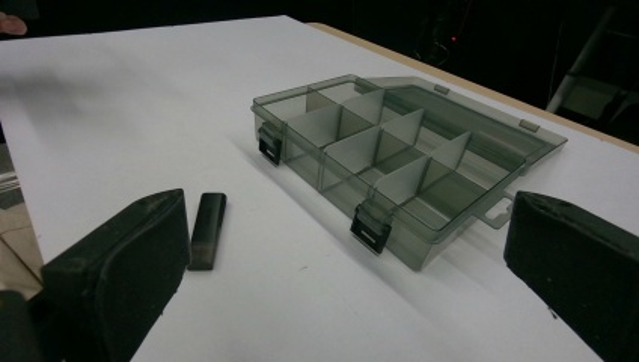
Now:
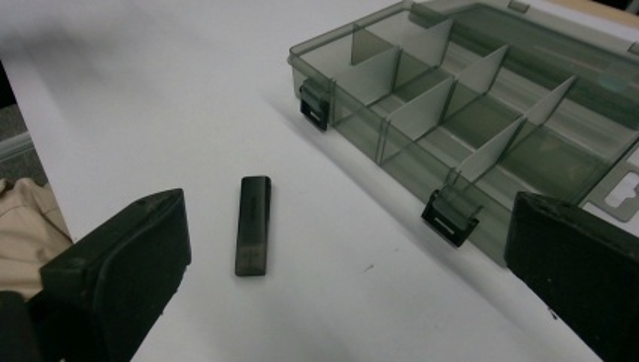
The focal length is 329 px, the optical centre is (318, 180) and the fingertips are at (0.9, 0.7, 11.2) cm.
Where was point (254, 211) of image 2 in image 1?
[208, 219]
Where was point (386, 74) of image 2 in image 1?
[331, 125]
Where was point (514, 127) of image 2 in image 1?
[421, 163]
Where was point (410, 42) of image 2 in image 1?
[350, 103]
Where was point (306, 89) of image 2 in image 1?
[264, 130]
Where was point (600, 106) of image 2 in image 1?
[490, 155]
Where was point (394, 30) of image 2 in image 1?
[342, 96]
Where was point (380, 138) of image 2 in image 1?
[320, 167]
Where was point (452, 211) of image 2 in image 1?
[371, 220]
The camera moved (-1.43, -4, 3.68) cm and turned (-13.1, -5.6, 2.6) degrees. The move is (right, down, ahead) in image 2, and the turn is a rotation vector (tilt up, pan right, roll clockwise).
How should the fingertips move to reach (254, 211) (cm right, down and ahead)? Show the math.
In image 1: (208, 219)
Lens distortion: small
Corrected for the turn = (208, 219) rotated by (13.1, 5.6, -2.6) degrees = (243, 147)
Shift in y = 147 - 211 = -64 px
Pixels from centre = 147 - 180 = -33 px
Depth = (focal length * move down - pixels from centre * move ahead) / shift = (329 * (-4) - (-33) * 3.68) / (-64) = (-1316 - (-121.44)) / (-64) = -1194.56 / (-64) = 18.7 cm
Right of the camera = (x - centre x) * depth / focal length = (254 - 318) * 18.7 / 329 = -3.6 cm
Down from the camera = (y - centre y) * depth / focal length = (211 - 180) * 18.7 / 329 = 1.8 cm
From the fingertips = (right, down, depth) - fingertips = (-3.6, 1.8, 18.7) - (0.9, 0.7, 11.2) = (-4.5, 1.1, 7.5) cm
Would closing now pinch that exact spot? no
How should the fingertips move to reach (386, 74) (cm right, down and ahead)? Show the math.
In image 1: (331, 125)
Lens distortion: small
Corrected for the turn = (331, 125) rotated by (13.1, 5.6, -2.6) degrees = (361, 41)
Shift in y = 41 - 74 = -33 px
Pixels from centre = 41 - 180 = -139 px
Depth = (focal length * move down - pixels from centre * move ahead) / shift = (329 * (-4) - (-139) * 3.68) / (-33) = (-1316 - (-511.52)) / (-33) = -804.48 / (-33) = 24.4 cm
Right of the camera = (x - centre x) * depth / focal length = (386 - 318) * 24.4 / 329 = 5.0 cm
Down from the camera = (y - centre y) * depth / focal length = (74 - 180) * 24.4 / 329 = -7.9 cm
From the fingertips = (right, down, depth) - fingertips = (5.0, -7.9, 24.4) - (0.9, 0.7, 11.2) = (4.1, -8.6, 13.2) cm
Would closing now pinch that exact spot? no
